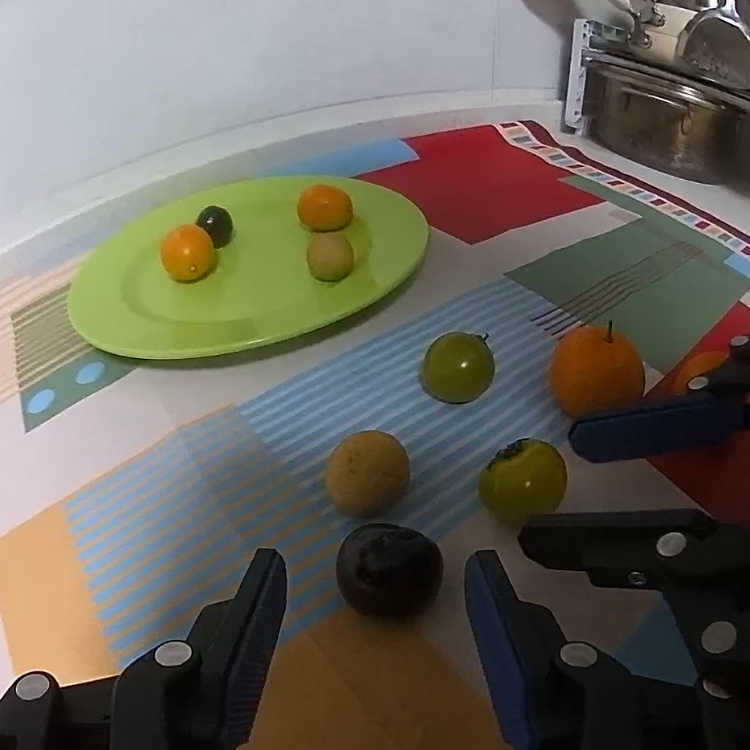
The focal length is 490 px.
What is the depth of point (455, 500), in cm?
16.8
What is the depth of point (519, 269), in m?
0.27
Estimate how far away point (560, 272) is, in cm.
26.9
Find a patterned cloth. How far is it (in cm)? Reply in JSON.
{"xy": [44, 597], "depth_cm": 14.3}
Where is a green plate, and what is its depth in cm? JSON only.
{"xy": [250, 324], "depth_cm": 22.3}
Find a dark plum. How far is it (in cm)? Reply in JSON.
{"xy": [387, 569], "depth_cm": 12.8}
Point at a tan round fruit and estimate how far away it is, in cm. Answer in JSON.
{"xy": [366, 470], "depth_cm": 15.3}
